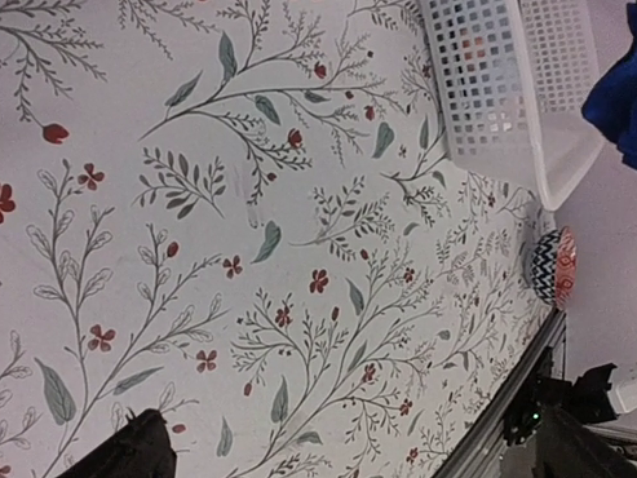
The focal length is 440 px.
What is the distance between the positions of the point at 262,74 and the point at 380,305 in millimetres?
193

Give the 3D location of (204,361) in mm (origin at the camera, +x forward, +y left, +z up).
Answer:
(233, 63, -67)

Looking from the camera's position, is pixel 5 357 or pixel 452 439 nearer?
pixel 5 357

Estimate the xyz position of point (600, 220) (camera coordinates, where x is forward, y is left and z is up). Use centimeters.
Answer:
(65.7, -48.8, 2.8)

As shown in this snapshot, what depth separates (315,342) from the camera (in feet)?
0.957

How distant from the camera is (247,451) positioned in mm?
254

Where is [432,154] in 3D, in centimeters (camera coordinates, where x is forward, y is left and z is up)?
(38.0, -10.1, 7.6)

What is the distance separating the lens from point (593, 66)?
497 millimetres

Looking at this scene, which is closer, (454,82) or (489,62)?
(489,62)

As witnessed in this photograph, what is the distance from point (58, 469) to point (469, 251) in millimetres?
405

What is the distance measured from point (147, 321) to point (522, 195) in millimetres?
508

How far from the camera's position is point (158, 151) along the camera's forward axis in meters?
0.208

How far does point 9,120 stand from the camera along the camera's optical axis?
0.154 meters

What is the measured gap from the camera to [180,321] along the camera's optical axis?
0.726 feet

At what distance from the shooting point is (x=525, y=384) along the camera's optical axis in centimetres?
59.4

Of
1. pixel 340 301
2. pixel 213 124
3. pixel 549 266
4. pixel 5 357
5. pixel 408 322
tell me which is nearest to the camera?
pixel 5 357

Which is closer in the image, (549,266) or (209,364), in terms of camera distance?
(209,364)

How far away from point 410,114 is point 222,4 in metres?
0.189

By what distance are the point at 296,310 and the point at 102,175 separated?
14.6 cm

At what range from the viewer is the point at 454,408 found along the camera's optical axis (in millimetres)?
443

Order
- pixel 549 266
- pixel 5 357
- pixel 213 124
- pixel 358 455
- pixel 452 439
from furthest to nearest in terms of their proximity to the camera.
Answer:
pixel 549 266 > pixel 452 439 > pixel 358 455 > pixel 213 124 > pixel 5 357

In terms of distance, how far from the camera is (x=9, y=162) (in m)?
0.157

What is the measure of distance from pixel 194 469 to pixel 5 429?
0.363 feet
